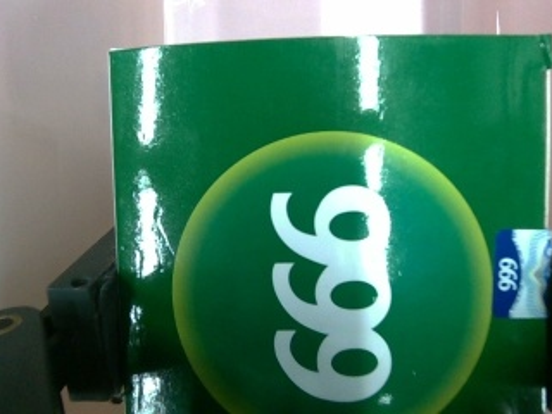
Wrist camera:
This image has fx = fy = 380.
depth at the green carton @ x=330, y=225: 66 millimetres
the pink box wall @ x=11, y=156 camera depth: 180 millimetres
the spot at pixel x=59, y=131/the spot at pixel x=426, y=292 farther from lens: the spot at pixel x=59, y=131
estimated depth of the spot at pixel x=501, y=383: 68 millimetres
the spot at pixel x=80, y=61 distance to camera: 179 millimetres
